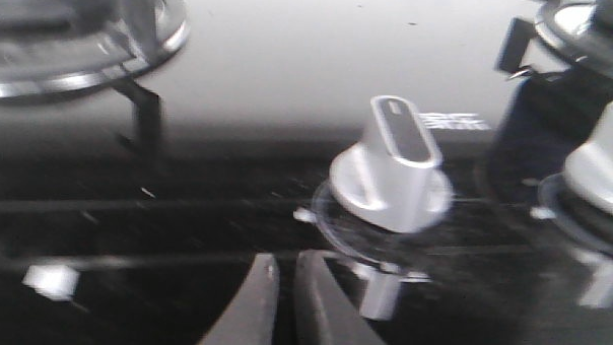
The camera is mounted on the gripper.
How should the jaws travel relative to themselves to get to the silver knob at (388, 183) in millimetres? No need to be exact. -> 35 mm to the right, 2 mm up, 56 mm forward.
